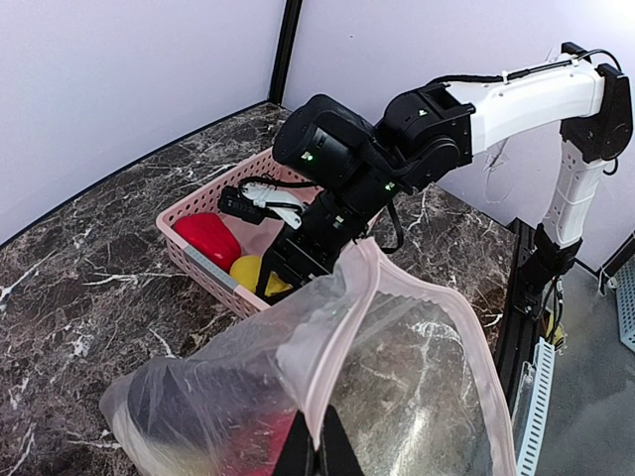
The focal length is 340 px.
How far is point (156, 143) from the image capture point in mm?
632

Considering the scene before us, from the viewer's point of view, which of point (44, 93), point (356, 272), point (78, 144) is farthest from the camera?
point (78, 144)

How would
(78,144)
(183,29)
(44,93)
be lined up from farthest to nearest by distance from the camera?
1. (183,29)
2. (78,144)
3. (44,93)

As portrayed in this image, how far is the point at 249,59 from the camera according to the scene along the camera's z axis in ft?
2.423

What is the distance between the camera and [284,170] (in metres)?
0.580

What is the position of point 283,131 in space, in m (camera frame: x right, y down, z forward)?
(-0.023, -0.097, 0.295)

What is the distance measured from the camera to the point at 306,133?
0.861 ft

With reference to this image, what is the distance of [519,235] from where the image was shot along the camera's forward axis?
0.686 meters

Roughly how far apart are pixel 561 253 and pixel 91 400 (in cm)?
70.2

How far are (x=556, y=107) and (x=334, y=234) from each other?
26.5cm

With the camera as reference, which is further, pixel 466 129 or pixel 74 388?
pixel 74 388

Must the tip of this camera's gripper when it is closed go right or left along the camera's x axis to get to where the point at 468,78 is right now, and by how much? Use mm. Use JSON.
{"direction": "right", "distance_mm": 154}

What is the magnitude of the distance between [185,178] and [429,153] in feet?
1.487

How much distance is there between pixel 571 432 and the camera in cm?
36.2

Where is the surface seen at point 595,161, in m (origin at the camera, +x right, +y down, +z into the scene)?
(0.362, -0.099, 0.315)

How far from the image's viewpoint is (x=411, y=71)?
27.05 inches

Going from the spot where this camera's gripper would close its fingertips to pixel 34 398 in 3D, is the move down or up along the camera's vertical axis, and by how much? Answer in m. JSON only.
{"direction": "down", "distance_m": 0.130}

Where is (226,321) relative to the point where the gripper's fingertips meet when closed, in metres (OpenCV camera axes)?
(-0.105, 0.049, 0.317)

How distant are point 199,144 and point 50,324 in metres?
0.455

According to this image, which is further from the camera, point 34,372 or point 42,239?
point 42,239

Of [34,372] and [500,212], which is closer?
[34,372]

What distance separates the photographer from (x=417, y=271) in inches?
21.22

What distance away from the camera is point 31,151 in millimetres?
393

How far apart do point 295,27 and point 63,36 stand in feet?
1.939

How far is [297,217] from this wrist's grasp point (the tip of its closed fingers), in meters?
0.269

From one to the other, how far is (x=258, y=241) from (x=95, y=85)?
0.379 m

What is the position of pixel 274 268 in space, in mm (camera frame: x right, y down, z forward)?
(-35, 29, 339)
